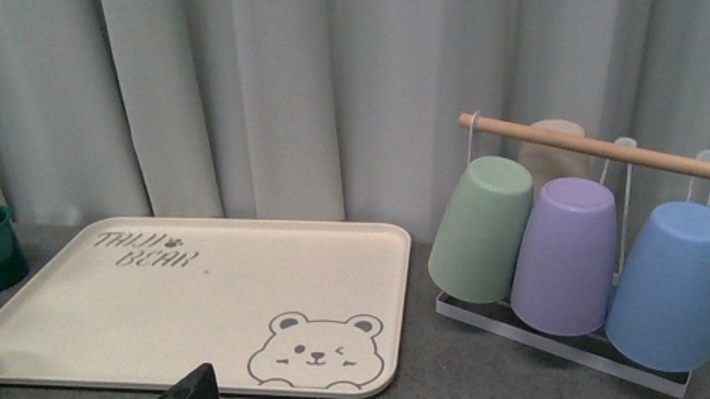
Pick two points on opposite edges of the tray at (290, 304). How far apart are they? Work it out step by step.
Real span ~ 39.1 cm
Edges: (15, 295), (402, 313)
Span in pixels = sqrt((402 - 15)**2 + (313 - 295)**2) = 387 px
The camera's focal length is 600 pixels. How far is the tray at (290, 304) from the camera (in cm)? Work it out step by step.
Distance = focal length * real span / span in pixels = 600 * 39.1 / 387 = 60.6 cm
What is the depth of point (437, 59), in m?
0.584
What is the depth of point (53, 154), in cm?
68.4
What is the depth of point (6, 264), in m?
0.622
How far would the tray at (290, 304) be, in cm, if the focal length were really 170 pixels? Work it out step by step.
Distance = focal length * real span / span in pixels = 170 * 39.1 / 387 = 17.2 cm
